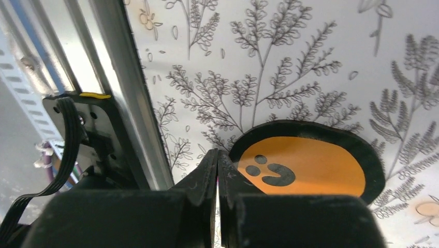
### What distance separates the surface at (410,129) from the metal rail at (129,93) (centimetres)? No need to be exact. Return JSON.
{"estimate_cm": 16}

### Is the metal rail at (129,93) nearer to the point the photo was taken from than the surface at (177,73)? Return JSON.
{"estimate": false}

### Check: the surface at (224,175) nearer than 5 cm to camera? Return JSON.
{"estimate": false}

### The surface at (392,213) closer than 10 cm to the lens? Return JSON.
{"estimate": false}

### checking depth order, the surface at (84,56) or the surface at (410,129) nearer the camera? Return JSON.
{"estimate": "surface at (410,129)"}

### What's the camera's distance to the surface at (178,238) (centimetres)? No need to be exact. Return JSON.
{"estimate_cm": 3}

